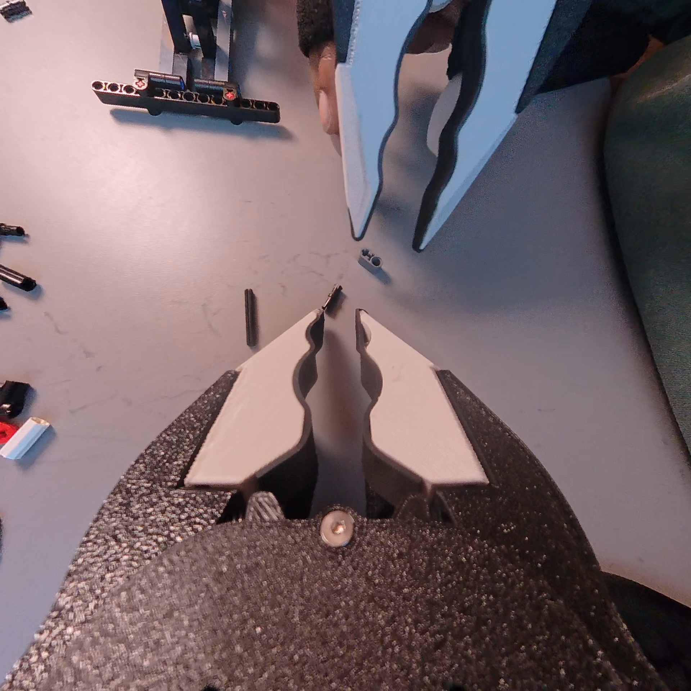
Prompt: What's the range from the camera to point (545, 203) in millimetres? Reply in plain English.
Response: Judging by eye, point (545, 203) is 202 mm from the camera.

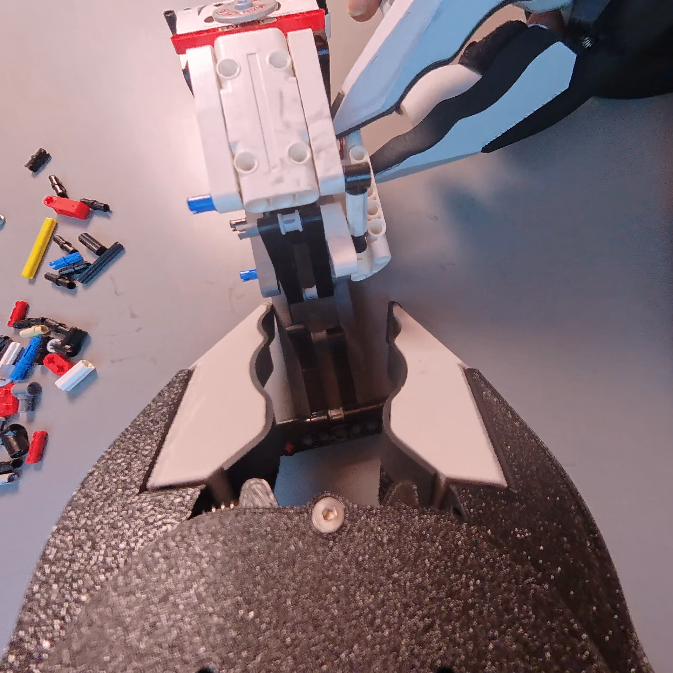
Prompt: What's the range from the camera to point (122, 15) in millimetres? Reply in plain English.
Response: Judging by eye, point (122, 15) is 219 mm from the camera.

